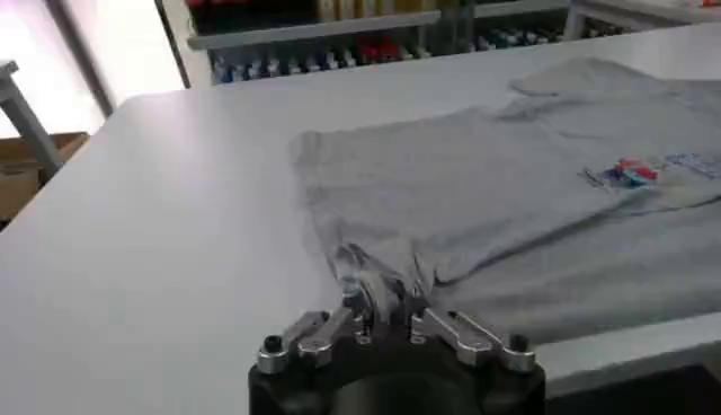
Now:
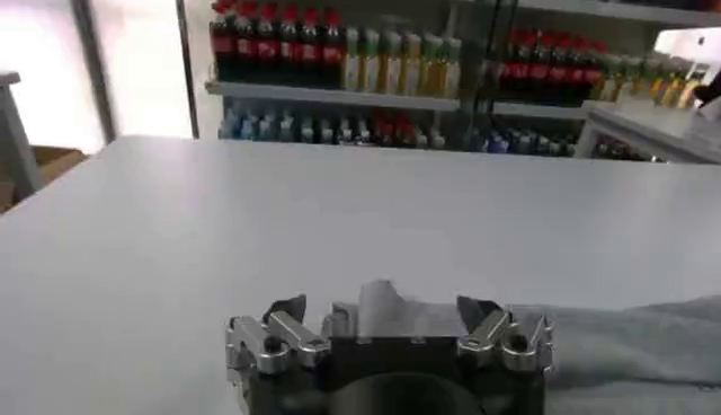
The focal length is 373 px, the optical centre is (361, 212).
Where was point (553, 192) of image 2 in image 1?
[519, 78]
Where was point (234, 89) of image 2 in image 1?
[216, 41]
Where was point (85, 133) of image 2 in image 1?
[84, 114]
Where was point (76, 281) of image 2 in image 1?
[132, 204]
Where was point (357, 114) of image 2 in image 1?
[341, 45]
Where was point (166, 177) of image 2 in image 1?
[176, 123]
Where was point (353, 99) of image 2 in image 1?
[333, 30]
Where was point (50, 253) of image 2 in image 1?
[106, 190]
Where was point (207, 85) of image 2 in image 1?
[190, 41]
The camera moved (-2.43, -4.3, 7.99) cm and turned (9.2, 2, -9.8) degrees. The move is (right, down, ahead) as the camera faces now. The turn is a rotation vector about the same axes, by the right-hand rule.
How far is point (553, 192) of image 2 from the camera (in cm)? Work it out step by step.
Match in image 1: (519, 78)
Lens distortion: small
Without the rotation = (519, 78) rotated by (-9.2, -2, 9.8) degrees = (513, 169)
Shift in x = 513 - 553 = -40 px
Pixels from centre = 513 - 361 = 152 px
Depth = (focal length · move right - pixels from centre · move ahead) / shift = (373 · (-2.43) - 152 · 7.99) / (-40) = (-906.39 - 1214.48) / (-40) = -2120.87 / (-40) = 53.0 cm
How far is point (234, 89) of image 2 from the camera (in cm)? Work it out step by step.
Match in image 1: (216, 41)
Lens distortion: small
Without the rotation = (216, 41) rotated by (-9.2, -2, 9.8) degrees = (235, 86)
Shift in y = 86 - 89 = -3 px, too small to triangulate
Depth ≈ 123.8 cm
